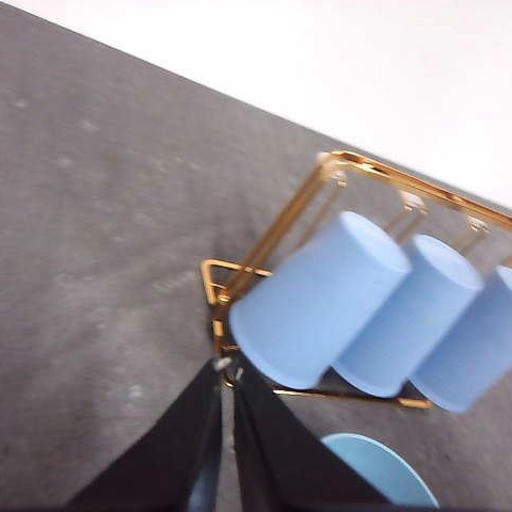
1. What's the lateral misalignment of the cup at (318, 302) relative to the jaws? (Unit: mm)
57 millimetres right
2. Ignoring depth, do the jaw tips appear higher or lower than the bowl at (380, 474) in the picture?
higher
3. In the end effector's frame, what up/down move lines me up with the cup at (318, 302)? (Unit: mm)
64 millimetres down
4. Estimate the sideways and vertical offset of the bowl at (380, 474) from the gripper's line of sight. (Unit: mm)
101 millimetres right and 179 millimetres down
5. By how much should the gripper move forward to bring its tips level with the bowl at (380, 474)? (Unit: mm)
149 millimetres
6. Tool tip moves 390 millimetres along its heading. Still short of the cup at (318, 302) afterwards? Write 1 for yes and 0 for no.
0
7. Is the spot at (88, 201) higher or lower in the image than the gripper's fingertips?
higher
